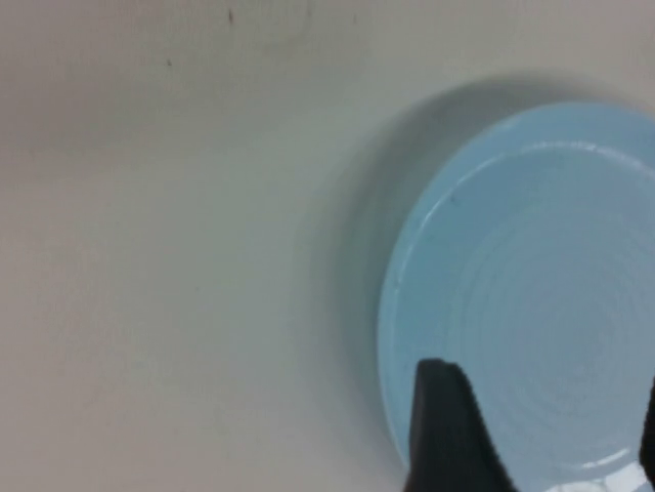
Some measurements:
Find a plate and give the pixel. (531, 267)
